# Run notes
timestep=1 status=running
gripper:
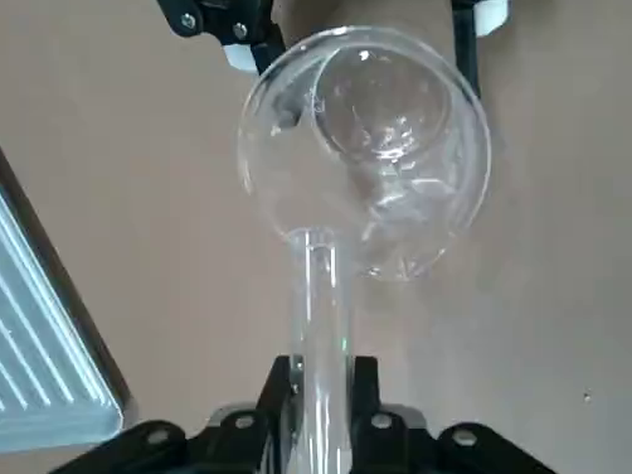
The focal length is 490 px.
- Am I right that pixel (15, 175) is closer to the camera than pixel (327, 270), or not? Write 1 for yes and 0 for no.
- 0
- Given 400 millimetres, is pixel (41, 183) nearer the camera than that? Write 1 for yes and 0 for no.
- 1
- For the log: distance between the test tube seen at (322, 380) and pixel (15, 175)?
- 234 millimetres
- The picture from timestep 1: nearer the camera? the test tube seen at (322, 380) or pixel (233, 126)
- The test tube seen at (322, 380)
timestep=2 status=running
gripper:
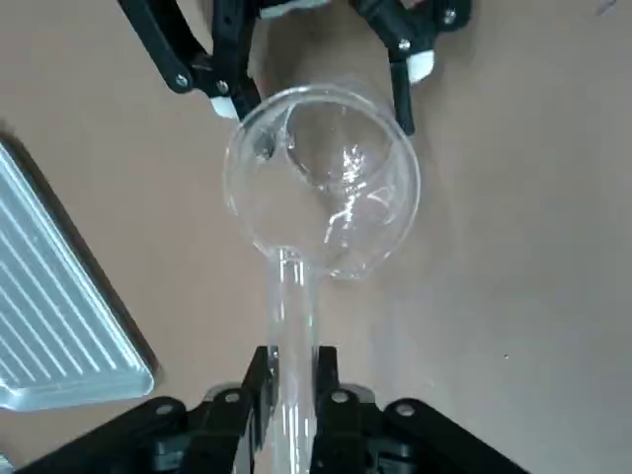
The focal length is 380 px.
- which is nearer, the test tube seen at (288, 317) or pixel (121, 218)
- The test tube seen at (288, 317)
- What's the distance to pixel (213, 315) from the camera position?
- 315 millimetres
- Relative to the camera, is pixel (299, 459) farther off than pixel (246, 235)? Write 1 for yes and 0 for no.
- 0
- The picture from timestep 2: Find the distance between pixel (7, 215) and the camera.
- 289 millimetres
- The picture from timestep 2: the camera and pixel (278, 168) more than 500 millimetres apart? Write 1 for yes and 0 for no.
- 0
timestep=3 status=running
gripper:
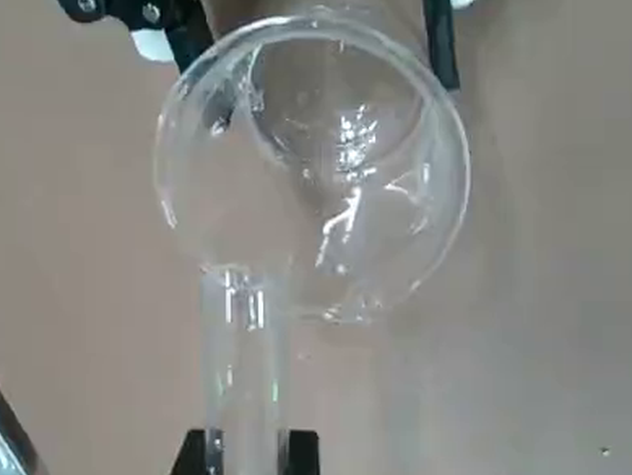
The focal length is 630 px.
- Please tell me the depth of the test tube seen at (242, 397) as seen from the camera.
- 143 millimetres
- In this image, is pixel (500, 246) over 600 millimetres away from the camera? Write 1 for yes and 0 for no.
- 0
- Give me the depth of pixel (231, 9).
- 233 millimetres
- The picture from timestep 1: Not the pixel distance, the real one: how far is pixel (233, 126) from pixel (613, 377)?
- 258 millimetres
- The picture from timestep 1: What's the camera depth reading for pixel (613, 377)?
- 274 millimetres
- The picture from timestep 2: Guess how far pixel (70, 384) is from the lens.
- 373 millimetres
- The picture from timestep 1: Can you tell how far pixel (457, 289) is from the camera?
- 269 millimetres
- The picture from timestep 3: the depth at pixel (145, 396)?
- 317 millimetres
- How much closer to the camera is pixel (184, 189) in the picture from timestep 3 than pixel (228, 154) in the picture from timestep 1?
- 82 millimetres
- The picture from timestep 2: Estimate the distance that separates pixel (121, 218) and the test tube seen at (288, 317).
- 198 millimetres
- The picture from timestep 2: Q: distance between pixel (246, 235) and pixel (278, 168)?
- 67 millimetres
